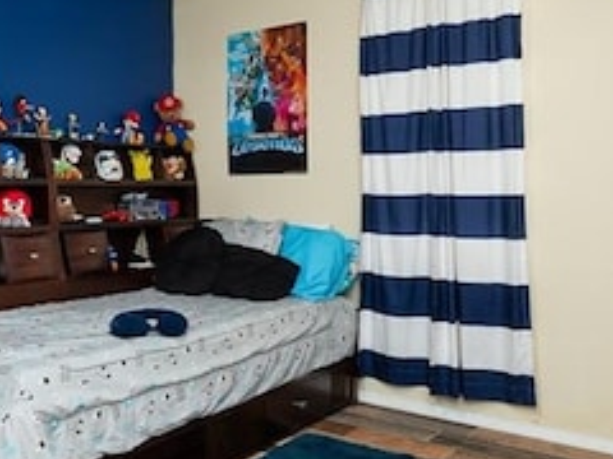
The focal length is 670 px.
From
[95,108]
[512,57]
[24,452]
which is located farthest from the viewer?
[95,108]

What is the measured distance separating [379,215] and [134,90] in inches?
69.5

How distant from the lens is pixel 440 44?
3.39 meters

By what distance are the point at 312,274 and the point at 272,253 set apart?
0.85 ft

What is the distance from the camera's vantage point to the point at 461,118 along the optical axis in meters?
3.36

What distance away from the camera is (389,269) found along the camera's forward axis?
3.60 metres

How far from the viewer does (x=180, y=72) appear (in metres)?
4.39

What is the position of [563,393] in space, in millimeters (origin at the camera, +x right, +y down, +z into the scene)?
(1154, 742, 3252)

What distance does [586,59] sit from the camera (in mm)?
3119

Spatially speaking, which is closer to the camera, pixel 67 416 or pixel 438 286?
pixel 67 416

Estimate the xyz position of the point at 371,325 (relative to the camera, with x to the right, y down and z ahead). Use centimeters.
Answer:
(33, 50, 366)

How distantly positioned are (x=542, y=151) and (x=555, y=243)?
43 centimetres

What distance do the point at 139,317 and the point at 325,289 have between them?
122cm

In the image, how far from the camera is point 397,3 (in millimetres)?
3516

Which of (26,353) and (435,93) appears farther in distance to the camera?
(435,93)

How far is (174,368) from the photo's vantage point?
2.43 meters

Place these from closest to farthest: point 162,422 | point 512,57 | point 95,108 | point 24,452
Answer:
point 24,452 < point 162,422 < point 512,57 < point 95,108

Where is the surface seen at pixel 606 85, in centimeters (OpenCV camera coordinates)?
(131, -65, 308)

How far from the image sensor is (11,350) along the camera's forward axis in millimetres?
2164

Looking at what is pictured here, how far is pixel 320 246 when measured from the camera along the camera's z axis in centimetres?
363

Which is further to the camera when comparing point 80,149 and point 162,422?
point 80,149

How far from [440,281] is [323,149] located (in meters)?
1.01

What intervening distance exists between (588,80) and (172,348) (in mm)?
2180
